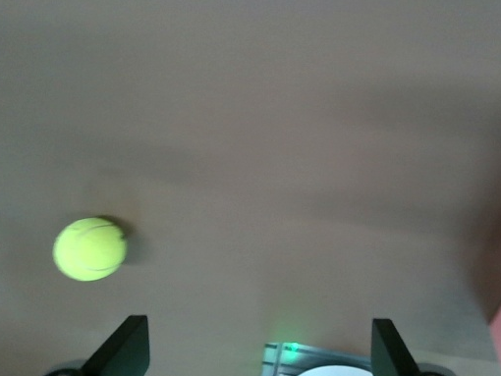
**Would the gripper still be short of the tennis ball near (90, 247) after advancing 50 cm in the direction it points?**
No

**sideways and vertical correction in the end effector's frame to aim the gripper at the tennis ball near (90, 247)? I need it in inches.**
Left: 7.1 in and down: 0.9 in

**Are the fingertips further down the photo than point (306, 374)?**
No

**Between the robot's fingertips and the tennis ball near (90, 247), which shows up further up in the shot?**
The tennis ball near (90, 247)

